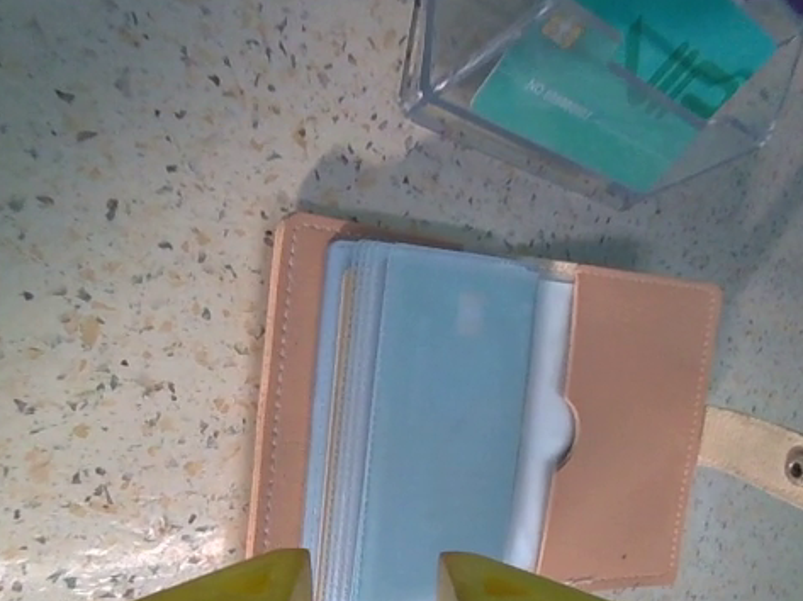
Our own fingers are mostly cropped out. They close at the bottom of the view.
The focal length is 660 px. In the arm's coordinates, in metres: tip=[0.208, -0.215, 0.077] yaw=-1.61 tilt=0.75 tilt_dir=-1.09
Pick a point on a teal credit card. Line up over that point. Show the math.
Teal credit card: at (642, 17)
Spot straight below the gripper: (182, 468)
Offset right in the picture ≈ 0.109 m
Offset up in the picture ≈ 0.106 m
Picture right, in the arm's axes = (cos(yaw), sin(yaw)) = (cos(-1.61), sin(-1.61)) = (-0.039, -0.999)
Picture up, in the arm's axes = (-sin(yaw), cos(yaw)) = (0.999, -0.039)
Move = offset right × picture right + offset up × picture up = 0.109 × (-0.039, -0.999) + 0.106 × (0.999, -0.039) = (0.102, -0.113) m
Goal = tip + move = (0.208, -0.215) + (0.102, -0.113) = (0.310, -0.328) m
Length of the move = √(0.102² + (-0.113)²) = 0.152 m
Already lined up (within 0.02 m)? 0.152 ≥ 0.02, so no
